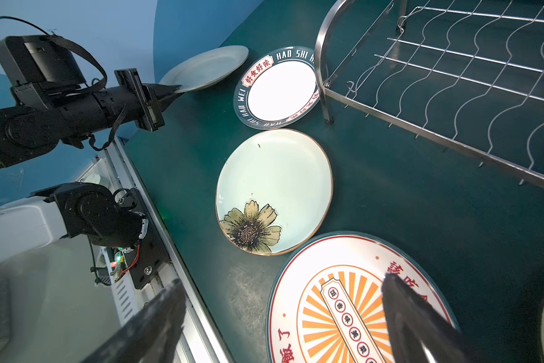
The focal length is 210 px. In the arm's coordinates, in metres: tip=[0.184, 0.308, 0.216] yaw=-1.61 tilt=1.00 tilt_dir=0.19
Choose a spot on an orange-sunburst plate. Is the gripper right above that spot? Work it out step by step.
Orange-sunburst plate: pixel (342, 307)
Going straight down, the gripper lands at: (328, 293)
Offset right in the image ≈ 0.015 m
Offset up in the image ≈ -0.013 m
Image right, in the arm's axes = (cos(yaw), sin(yaw)) = (cos(-1.61), sin(-1.61)) = (-0.039, -0.999)
Image up, in the arm's axes = (-sin(yaw), cos(yaw)) = (0.999, -0.039)
Move = offset right × image right + offset up × image up = 0.015 × (-0.039, -0.999) + (-0.013) × (0.999, -0.039) = (-0.014, -0.014) m
Goal = tip + move = (0.184, 0.308) + (-0.014, -0.014) = (0.170, 0.294) m
Distance to move = √((-0.014)² + (-0.014)²) = 0.01980 m
Lined up (within 0.02 m)? 0.01980 < 0.02, so yes
